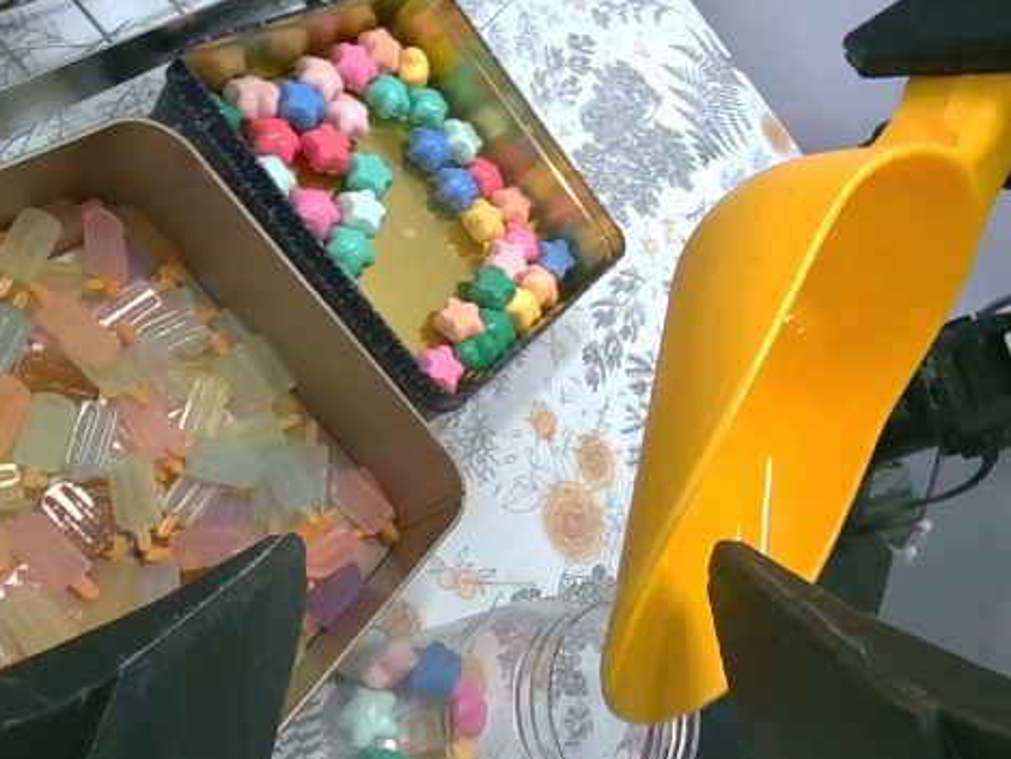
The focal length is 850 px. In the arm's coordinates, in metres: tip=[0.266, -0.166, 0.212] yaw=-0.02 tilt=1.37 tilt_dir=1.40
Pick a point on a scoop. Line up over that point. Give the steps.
Scoop: pixel (785, 387)
Spot straight below the gripper: (175, 694)
Error right in the image ≈ 0.054 m
Error up in the image ≈ 0.042 m
Image right, in the arm's axes = (cos(yaw), sin(yaw)) = (cos(-0.02), sin(-0.02)) = (1.000, -0.020)
Image up, in the arm's axes = (-sin(yaw), cos(yaw)) = (0.020, 1.000)
Move = error right × image right + error up × image up = 0.054 × (1.000, -0.020) + 0.042 × (0.020, 1.000) = (0.055, 0.041) m
New position = tip + move = (0.266, -0.166) + (0.055, 0.041) = (0.321, -0.125) m
Distance to move = √(0.055² + 0.041²) = 0.069 m
Lined up before the move (within 0.02 m)? 0.069 ≥ 0.02, so no
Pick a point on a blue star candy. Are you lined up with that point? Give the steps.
Blue star candy: pixel (302, 102)
Spot straight below the gripper: (175, 694)
Error right in the image ≈ 0.003 m
Error up in the image ≈ 0.258 m
Image right, in the arm's axes = (cos(yaw), sin(yaw)) = (cos(-0.02), sin(-0.02)) = (1.000, -0.020)
Image up, in the arm's axes = (-sin(yaw), cos(yaw)) = (0.020, 1.000)
Move = error right × image right + error up × image up = 0.003 × (1.000, -0.020) + 0.258 × (0.020, 1.000) = (0.008, 0.258) m
New position = tip + move = (0.266, -0.166) + (0.008, 0.258) = (0.274, 0.092) m
Distance to move = √(0.008² + 0.258²) = 0.258 m
Lined up (within 0.02 m)? 0.258 ≥ 0.02, so no
